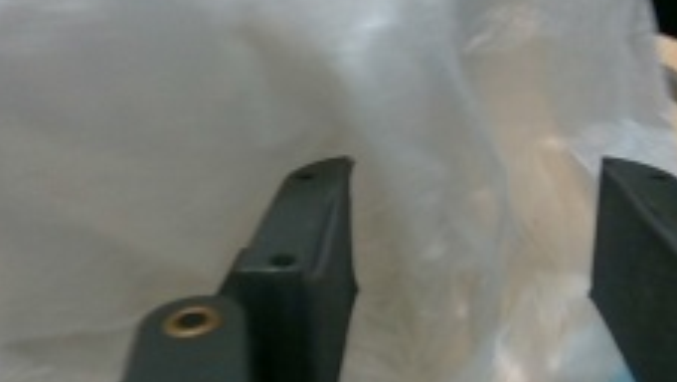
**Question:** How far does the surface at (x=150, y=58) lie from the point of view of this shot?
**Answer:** 11.0 cm

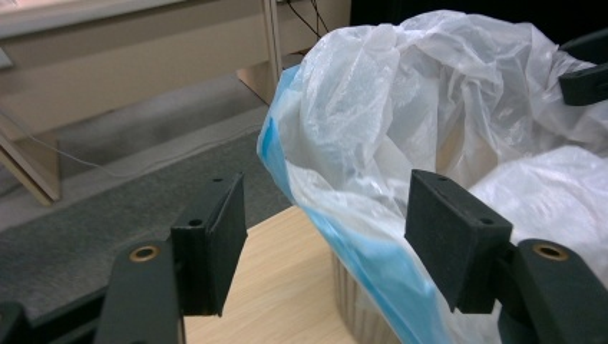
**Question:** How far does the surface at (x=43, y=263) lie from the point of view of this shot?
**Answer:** 114.2 cm

